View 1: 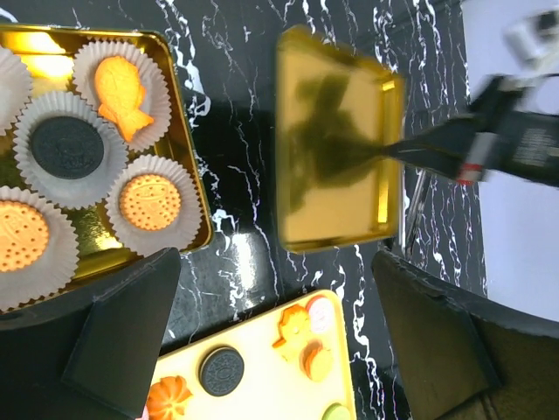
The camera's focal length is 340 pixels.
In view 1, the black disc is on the left.
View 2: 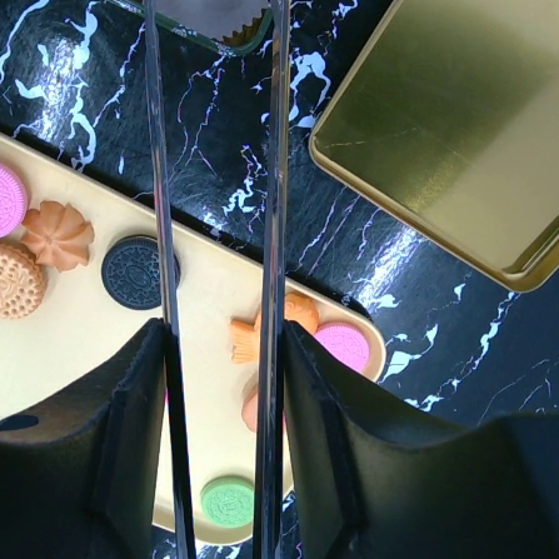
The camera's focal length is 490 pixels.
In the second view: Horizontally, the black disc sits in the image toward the left.
